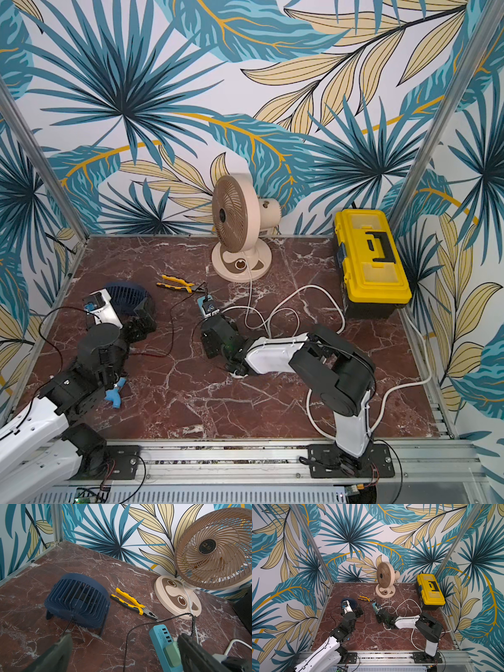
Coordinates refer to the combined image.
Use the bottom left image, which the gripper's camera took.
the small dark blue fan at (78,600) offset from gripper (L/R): left: 0.085 metres
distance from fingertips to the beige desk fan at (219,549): 0.383 metres
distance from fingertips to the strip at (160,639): 0.265 metres
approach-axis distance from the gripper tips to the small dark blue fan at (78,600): 0.099 metres
